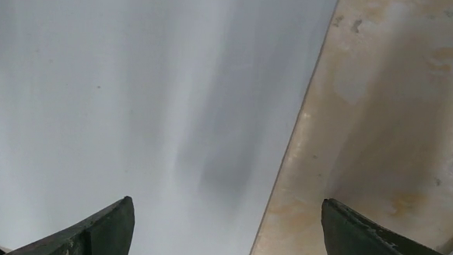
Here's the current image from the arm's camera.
(1) Compute the distance along the gripper's forward axis from the finger tips to the thin white paper sheet at pixel 124,75.
Solution: Approx. 6.0 cm.
(2) Could you work out how far sideways the hand must move to line up with the thin white paper sheet at pixel 124,75?
Solution: Left by 5.1 cm.
